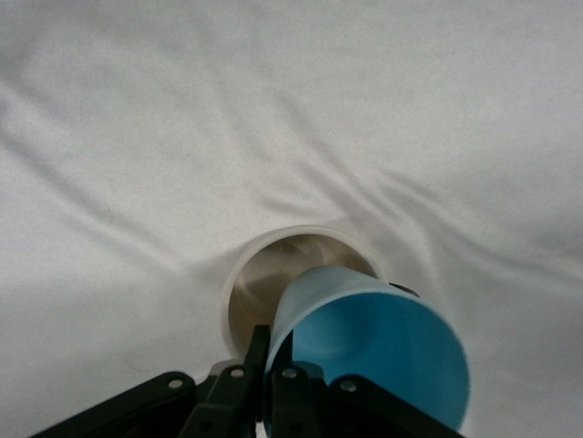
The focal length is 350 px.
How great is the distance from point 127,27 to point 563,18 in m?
0.352

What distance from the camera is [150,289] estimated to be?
26.1 centimetres

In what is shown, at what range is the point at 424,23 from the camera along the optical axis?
282 mm

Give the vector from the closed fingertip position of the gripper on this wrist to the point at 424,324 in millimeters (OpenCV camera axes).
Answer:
(73, -14, 4)

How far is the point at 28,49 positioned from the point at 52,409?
257 millimetres

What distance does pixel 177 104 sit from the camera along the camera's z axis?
0.260 m

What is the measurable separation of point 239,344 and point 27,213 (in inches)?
7.01

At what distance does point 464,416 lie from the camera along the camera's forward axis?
0.140 metres

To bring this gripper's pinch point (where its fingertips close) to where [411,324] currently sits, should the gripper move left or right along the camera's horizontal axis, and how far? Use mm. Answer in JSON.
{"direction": "right", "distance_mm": 70}

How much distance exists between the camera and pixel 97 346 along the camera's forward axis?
257 millimetres

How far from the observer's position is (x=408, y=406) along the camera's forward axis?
101 millimetres

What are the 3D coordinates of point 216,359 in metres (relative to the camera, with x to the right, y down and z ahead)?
(-0.059, 0.104, 0.268)

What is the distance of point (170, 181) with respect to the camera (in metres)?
0.261

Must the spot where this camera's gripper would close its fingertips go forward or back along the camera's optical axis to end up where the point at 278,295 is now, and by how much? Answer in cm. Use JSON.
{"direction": "forward", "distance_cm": 10.7}

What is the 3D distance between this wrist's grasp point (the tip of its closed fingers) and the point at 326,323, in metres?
0.060

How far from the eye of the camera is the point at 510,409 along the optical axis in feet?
0.989

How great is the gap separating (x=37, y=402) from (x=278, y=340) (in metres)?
0.232

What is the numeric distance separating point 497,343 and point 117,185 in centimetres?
33.2

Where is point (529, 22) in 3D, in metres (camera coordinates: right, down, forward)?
(0.197, -0.167, 0.293)

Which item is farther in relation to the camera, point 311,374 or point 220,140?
point 220,140

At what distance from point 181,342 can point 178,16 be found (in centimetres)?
24.2

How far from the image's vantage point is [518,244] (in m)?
0.298

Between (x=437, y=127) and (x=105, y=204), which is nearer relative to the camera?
(x=105, y=204)

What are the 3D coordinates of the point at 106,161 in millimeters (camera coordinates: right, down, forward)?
(-137, -44, 255)
